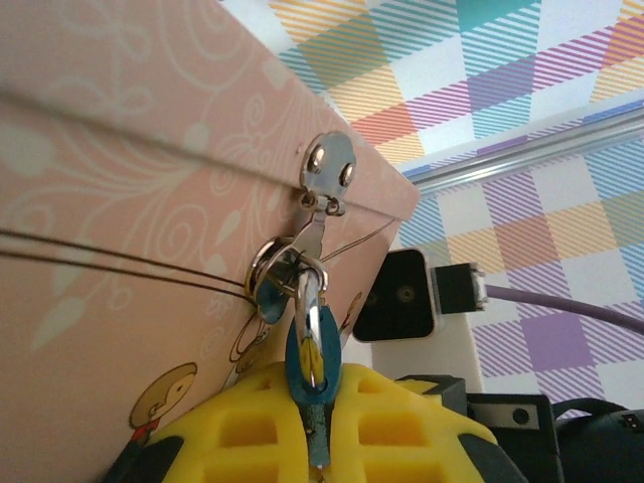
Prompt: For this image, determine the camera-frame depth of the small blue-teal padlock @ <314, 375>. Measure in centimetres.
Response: 7.4 cm

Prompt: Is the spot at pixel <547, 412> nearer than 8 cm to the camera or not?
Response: No

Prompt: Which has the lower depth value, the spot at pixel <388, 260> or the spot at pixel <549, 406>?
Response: The spot at pixel <549, 406>

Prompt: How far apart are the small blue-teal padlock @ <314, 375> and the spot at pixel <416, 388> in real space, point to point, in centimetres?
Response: 7.5 cm

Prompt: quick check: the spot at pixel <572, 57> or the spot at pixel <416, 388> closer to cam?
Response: The spot at pixel <416, 388>

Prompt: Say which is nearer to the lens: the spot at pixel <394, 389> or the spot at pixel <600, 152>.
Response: The spot at pixel <394, 389>

